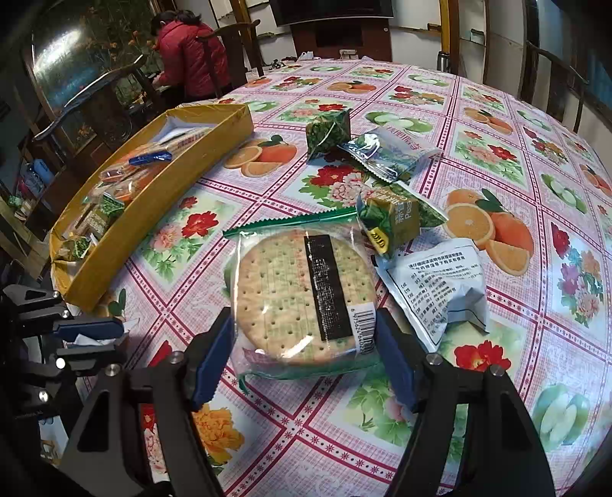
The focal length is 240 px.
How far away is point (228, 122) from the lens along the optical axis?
0.24m

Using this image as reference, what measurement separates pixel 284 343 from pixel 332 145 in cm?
18.1

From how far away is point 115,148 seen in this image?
487mm

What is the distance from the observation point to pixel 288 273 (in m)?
0.11

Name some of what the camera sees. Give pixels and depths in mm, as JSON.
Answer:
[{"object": "small green wrapped snack", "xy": [389, 226], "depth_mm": 126}, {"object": "white printed pouch", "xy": [432, 290], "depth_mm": 109}, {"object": "yellow box", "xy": [160, 213], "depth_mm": 214}, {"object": "round cracker pack", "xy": [301, 294], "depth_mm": 107}, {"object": "green-and-blue sachet", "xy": [386, 152], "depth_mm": 188}, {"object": "worktop", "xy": [477, 126], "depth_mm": 220}]

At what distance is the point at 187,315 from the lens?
148mm

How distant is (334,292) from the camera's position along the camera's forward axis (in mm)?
107

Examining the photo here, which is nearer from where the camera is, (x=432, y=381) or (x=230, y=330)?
(x=432, y=381)

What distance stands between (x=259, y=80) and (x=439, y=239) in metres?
0.53

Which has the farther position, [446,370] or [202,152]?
[202,152]

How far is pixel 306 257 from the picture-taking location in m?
0.12

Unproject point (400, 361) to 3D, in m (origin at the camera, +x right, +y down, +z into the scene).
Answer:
(0.035, 0.040, 0.075)

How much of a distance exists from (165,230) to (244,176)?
9.8cm

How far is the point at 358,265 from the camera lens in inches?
4.59

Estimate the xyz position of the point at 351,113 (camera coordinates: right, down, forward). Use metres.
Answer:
(0.063, -0.185, 0.269)

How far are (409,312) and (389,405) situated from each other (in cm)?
5.2

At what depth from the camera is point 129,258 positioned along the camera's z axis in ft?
0.64

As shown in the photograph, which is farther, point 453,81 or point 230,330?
point 453,81
